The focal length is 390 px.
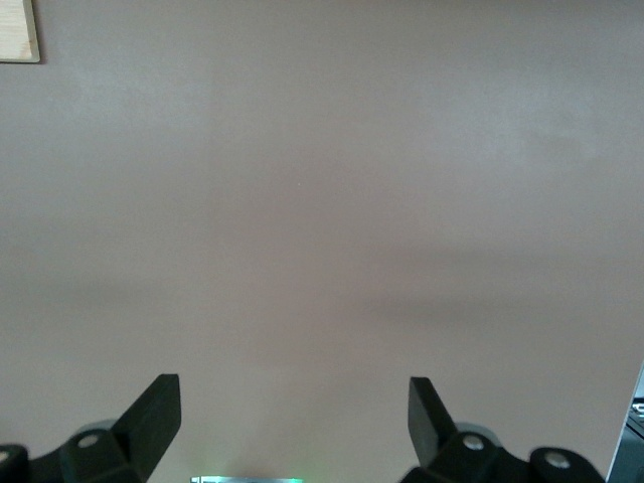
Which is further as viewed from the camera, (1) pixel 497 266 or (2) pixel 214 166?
(1) pixel 497 266

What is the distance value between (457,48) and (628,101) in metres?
0.272

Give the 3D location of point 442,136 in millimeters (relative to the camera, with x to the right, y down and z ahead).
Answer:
(170, -155, 563)

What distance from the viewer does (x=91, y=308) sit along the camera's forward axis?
0.590 metres

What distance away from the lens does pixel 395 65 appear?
1.757 ft

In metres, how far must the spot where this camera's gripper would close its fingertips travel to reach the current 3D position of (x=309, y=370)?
0.498

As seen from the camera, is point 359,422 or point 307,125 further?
point 359,422

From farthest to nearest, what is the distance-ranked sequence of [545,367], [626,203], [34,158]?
[545,367], [626,203], [34,158]

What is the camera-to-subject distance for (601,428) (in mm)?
705

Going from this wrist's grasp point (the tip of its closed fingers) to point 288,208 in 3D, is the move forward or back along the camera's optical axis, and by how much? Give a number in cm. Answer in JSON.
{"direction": "forward", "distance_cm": 40.9}

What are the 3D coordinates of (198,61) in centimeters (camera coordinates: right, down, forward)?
(-16.8, -24.3, 51.8)

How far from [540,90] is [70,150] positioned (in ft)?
2.196

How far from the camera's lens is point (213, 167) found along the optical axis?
1.812 feet

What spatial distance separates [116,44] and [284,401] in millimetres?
583

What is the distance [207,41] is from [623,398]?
2.954ft

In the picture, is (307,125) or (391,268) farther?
(391,268)

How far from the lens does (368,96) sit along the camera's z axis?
54.3 centimetres

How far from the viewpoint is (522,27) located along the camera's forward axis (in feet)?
1.752

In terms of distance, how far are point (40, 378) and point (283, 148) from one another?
52.8 centimetres

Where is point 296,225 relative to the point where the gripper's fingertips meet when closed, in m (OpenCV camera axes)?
(-0.031, -0.085, 0.416)

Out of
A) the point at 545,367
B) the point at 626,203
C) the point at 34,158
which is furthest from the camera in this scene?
the point at 545,367

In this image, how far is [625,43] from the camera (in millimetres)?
549

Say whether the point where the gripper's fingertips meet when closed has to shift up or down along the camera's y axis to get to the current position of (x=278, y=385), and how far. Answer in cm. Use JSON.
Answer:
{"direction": "down", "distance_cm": 17.6}

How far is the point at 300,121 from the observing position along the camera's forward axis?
545 millimetres

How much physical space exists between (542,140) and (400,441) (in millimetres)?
548

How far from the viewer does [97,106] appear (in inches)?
20.58

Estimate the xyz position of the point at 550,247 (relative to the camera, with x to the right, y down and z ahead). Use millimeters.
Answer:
(360, 6, 615)
